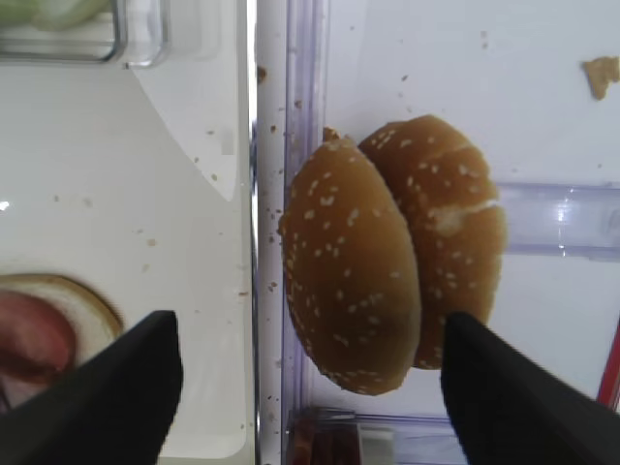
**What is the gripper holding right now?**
Nothing that can be seen.

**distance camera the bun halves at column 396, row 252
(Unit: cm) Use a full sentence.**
The distance between the camera and the bun halves at column 396, row 252 comes out to 13.0 cm.

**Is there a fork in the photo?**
No, none is visible.

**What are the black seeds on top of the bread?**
The seeds on the bread are pale, not black.

